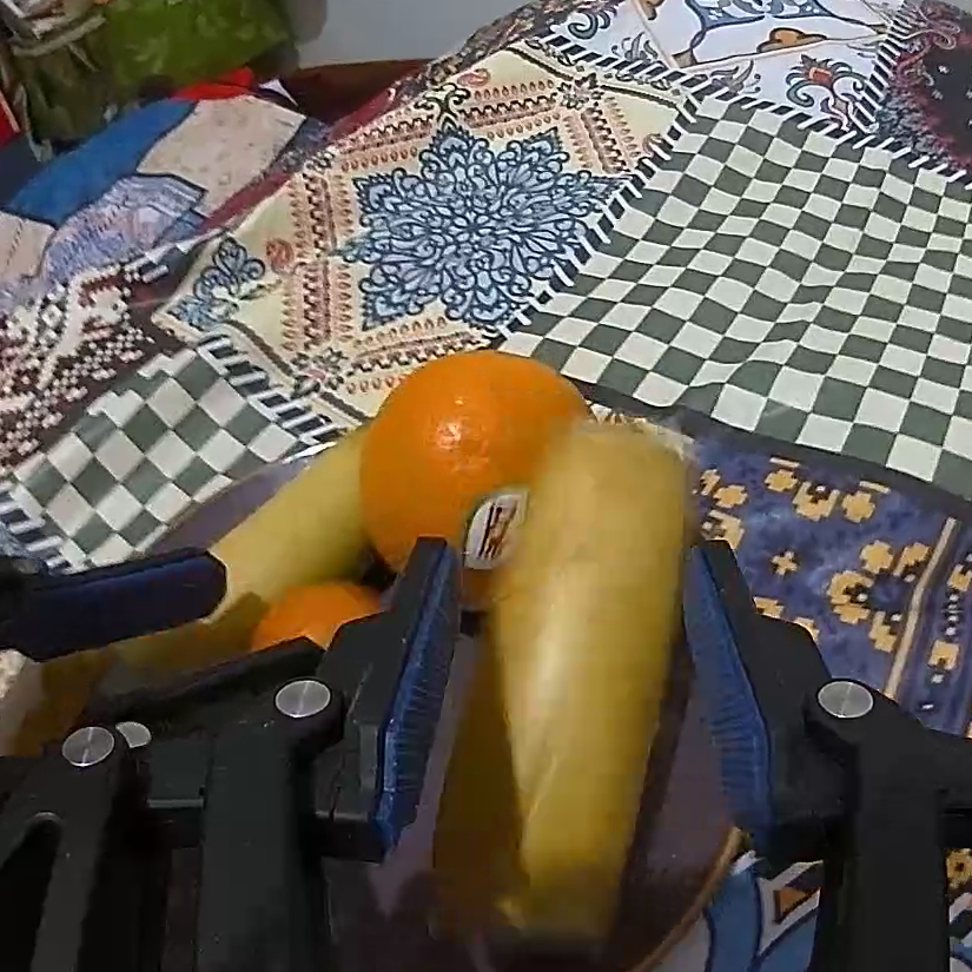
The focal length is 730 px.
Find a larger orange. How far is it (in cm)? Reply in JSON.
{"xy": [458, 437], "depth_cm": 16.9}
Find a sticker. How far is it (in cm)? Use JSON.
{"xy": [498, 517], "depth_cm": 16.1}
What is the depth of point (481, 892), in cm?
10.4
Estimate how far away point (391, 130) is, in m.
0.351
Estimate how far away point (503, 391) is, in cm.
17.6
